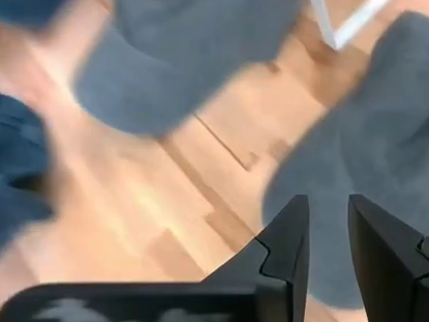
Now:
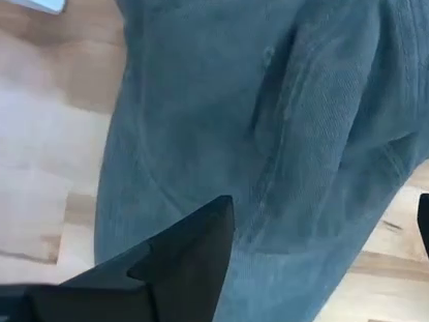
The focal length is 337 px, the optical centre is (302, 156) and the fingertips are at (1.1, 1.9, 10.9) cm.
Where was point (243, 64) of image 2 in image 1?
[422, 103]
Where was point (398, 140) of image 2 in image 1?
out of view
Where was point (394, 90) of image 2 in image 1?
out of view
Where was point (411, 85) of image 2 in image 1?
out of view
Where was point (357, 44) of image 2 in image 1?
out of view
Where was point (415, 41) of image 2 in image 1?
out of view
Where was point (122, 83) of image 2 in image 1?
[345, 95]
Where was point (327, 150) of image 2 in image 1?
out of view
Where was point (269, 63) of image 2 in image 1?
out of view
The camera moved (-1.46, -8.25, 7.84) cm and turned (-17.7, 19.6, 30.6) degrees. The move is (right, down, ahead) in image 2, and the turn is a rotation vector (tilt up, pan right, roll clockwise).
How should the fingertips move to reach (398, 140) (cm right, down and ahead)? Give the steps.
In image 1: out of view, so can't triangulate
Depth by eye ~ 16.8 cm
Right of the camera = (x - centre x) * depth / focal length = (398 - 302) * 16.8 / 337 = 4.8 cm
Down from the camera = (y - centre y) * depth / focal length = (140 - 156) * 16.8 / 337 = -0.8 cm
Offset = (right, down, depth) - fingertips = (4.8, -0.8, 16.8) - (1.1, 1.9, 10.9) = (3.7, -2.7, 5.9) cm
If I closed now, would that point be between the fingertips? no
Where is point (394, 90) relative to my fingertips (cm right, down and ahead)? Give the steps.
In image 1: out of view, so can't triangulate
Depth by eye ~ 14.3 cm
Right of the camera = (x - centre x) * depth / focal length = (394 - 302) * 14.3 / 337 = 3.9 cm
Down from the camera = (y - centre y) * depth / focal length = (90 - 156) * 14.3 / 337 = -2.8 cm
Offset = (right, down, depth) - fingertips = (3.9, -2.8, 14.3) - (1.1, 1.9, 10.9) = (2.8, -4.7, 3.4) cm
If I closed now, would that point be between the fingertips? no
